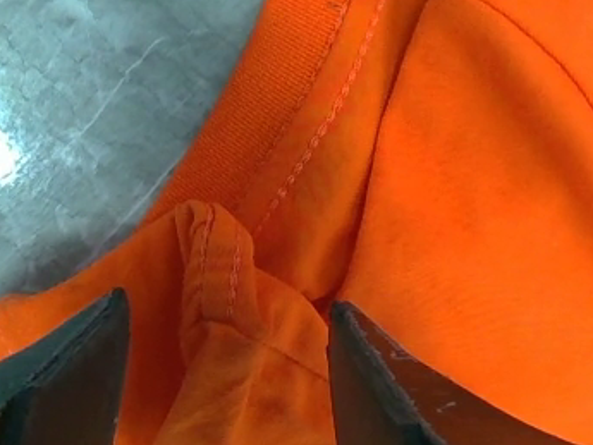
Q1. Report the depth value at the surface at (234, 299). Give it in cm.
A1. I'd say 15.7 cm.

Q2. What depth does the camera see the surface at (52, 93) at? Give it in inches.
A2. Looks like 6.2 in.

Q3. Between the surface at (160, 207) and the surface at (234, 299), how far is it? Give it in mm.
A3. Just about 33 mm.

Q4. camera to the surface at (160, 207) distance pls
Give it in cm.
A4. Its depth is about 17.1 cm.

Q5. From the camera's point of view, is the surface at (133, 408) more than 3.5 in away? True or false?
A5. true

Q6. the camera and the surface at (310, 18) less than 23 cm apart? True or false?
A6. true

